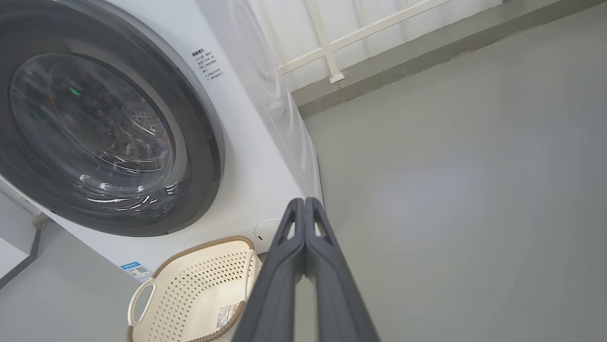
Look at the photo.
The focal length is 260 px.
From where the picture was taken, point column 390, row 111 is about 0.962 m away.
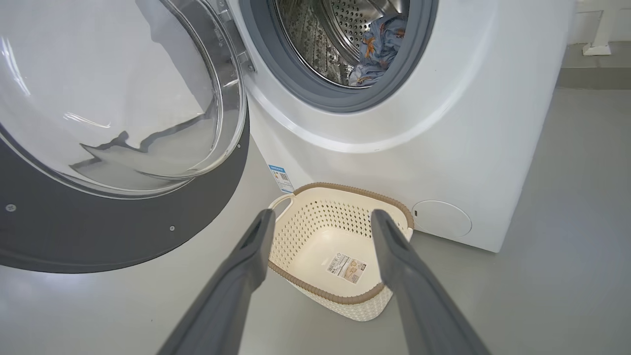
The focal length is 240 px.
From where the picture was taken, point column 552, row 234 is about 0.431 m away.
